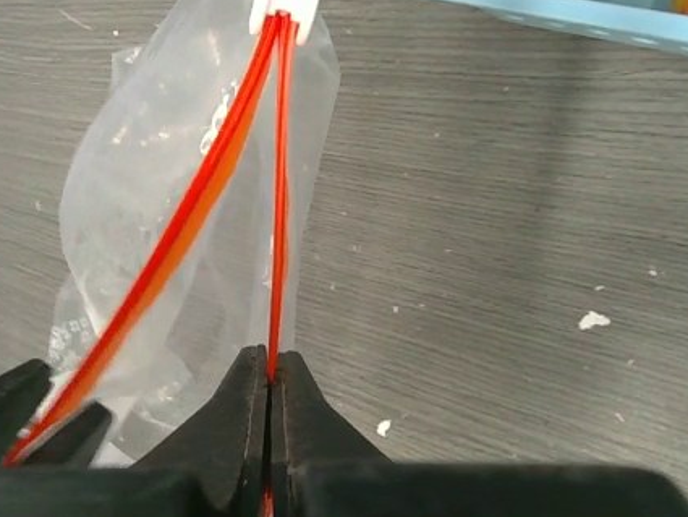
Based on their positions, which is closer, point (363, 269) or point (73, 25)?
point (363, 269)

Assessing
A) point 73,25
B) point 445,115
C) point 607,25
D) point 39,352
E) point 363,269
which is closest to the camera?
point 607,25

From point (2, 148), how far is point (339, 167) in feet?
0.960

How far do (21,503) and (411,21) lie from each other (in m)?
0.276

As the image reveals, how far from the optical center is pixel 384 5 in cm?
28.5

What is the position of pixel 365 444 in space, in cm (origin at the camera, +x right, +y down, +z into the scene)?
(0.3, 2.6, 8.8)

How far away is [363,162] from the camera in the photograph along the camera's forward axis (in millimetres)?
296

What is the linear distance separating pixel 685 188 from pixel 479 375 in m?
0.104

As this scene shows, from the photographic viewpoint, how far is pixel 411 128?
11.13 inches

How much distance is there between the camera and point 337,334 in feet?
1.019

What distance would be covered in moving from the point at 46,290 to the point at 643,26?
40.4 centimetres

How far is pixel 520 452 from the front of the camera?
0.268 meters

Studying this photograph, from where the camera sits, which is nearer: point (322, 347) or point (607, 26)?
point (607, 26)

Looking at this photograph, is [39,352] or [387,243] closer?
[387,243]

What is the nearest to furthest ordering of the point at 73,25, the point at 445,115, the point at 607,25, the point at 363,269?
the point at 607,25 < the point at 445,115 < the point at 363,269 < the point at 73,25

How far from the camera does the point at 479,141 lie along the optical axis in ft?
0.879

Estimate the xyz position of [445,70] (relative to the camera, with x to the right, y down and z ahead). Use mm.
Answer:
(42, -78, 273)

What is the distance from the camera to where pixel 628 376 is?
9.65 inches

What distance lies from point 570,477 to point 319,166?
0.280 m

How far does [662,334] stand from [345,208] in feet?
0.460

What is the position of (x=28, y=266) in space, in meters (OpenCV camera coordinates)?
(-0.231, 0.006, 0.445)

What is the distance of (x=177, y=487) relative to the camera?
38mm

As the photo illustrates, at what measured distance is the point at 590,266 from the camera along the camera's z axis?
249mm
